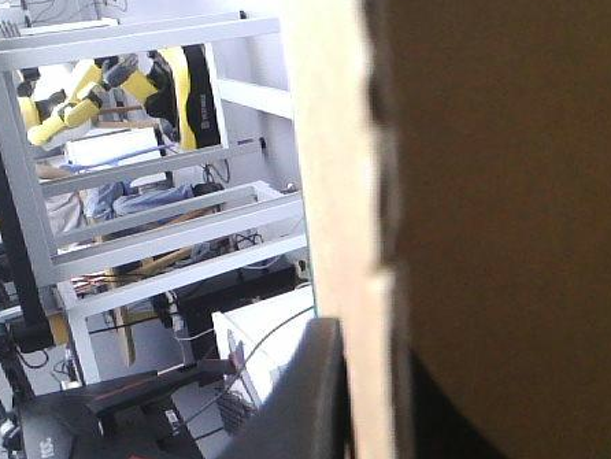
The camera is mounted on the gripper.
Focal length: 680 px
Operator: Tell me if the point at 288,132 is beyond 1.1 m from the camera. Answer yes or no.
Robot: Yes
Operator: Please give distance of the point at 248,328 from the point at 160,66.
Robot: 2.2 m
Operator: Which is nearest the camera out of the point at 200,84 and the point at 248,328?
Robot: The point at 248,328
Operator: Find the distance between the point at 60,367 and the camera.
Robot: 2.1 m
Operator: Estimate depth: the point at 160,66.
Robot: 3.6 m
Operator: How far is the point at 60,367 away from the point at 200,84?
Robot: 1.7 m
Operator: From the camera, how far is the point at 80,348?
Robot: 2.0 m
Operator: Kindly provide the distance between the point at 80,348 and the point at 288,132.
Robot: 1.2 m
